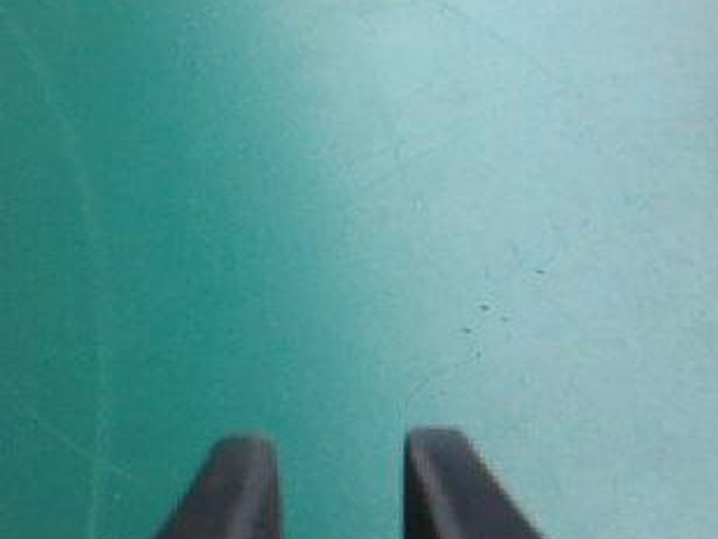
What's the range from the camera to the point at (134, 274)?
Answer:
The point at (134, 274) sits about 54.6 centimetres away.
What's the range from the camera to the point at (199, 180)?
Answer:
The point at (199, 180) sits about 57.1 centimetres away.
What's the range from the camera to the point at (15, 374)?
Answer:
The point at (15, 374) sits about 52.5 centimetres away.
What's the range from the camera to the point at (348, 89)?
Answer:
The point at (348, 89) sits about 59.0 centimetres away.
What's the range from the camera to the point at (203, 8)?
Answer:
The point at (203, 8) sits about 64.0 centimetres away.
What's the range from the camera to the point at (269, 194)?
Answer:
The point at (269, 194) sits about 56.1 centimetres away.
